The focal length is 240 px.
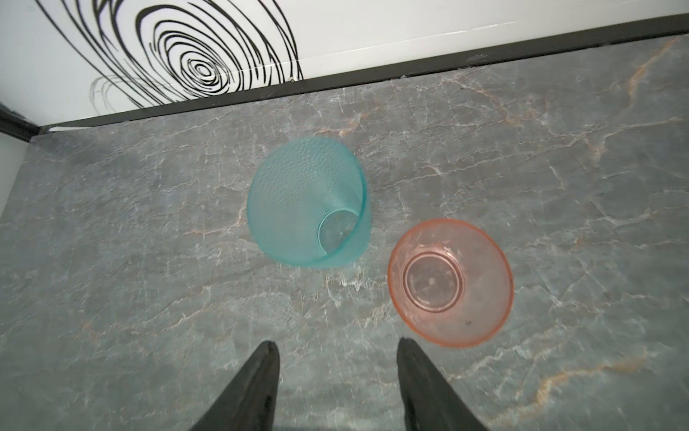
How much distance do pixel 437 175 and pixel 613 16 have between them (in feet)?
0.78

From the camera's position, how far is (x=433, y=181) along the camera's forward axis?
0.816ft

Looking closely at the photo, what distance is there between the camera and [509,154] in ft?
0.78

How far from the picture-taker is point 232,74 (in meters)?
0.36

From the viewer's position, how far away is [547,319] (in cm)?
19.8

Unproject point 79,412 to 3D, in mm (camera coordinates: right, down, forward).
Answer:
(-301, 217, 281)

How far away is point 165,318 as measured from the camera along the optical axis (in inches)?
11.18

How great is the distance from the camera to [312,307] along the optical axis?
24.6cm

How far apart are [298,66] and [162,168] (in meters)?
0.24

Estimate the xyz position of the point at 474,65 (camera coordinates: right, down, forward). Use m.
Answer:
(0.156, -0.157, 0.274)

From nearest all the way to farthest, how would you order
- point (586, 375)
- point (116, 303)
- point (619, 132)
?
point (586, 375) < point (619, 132) < point (116, 303)

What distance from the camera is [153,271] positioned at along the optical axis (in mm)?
305

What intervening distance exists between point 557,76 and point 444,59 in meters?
0.12

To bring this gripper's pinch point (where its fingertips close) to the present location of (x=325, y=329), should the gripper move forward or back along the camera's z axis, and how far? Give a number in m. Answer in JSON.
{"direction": "forward", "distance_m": 0.144}

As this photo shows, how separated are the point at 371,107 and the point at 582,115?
204mm

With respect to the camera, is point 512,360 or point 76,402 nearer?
point 512,360

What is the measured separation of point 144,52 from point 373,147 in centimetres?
34.4

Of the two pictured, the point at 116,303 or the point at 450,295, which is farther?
the point at 116,303

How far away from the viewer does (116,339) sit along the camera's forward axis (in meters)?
0.29

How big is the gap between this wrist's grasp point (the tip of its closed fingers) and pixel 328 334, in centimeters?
15.4

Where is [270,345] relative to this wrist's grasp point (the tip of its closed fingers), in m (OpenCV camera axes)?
(-0.023, -0.005, -0.006)

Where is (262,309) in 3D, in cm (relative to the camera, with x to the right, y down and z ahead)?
(-8.0, 9.6, 25.9)

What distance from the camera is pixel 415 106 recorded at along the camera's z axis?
0.28 m

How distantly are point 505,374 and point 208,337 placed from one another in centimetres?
28.7

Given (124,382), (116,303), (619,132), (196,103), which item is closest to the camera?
(619,132)

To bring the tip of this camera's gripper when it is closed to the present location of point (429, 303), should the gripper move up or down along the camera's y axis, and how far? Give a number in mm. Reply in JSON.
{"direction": "down", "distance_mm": 26}
